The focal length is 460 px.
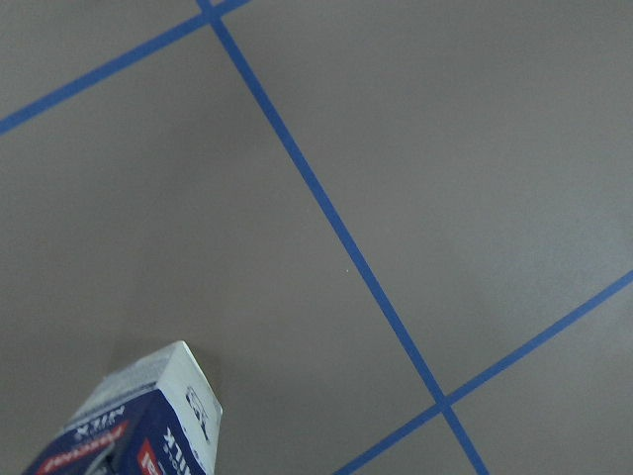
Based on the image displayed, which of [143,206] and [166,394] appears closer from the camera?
[166,394]

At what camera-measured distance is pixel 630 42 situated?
43.8 centimetres

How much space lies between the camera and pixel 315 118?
394mm

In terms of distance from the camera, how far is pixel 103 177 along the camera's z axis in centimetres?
37.0

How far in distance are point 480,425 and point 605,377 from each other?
139mm

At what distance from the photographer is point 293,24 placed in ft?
1.271

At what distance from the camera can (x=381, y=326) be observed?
0.414m

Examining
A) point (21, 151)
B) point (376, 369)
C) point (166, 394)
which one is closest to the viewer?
point (166, 394)

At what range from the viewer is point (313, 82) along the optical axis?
393 millimetres

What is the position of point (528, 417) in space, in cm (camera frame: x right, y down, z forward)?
(20.4, 17.1, 44.3)

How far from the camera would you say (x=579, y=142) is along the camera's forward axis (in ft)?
1.429

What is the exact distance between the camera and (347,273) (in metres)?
0.407

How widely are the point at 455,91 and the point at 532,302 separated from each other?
210mm

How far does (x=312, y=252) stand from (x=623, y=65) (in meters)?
0.350

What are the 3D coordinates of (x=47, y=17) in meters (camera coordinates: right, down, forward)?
(-0.210, -0.174, 0.357)

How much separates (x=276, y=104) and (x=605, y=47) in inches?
12.58

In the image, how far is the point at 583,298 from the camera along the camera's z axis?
44.5 centimetres

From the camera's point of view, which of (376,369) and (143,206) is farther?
(376,369)

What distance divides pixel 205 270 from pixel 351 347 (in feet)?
0.477

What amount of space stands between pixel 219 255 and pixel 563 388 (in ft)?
1.159

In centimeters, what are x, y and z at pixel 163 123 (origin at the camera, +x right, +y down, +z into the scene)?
(-12.5, -9.5, 37.5)

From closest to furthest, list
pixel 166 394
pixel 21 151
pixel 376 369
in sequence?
pixel 166 394, pixel 21 151, pixel 376 369
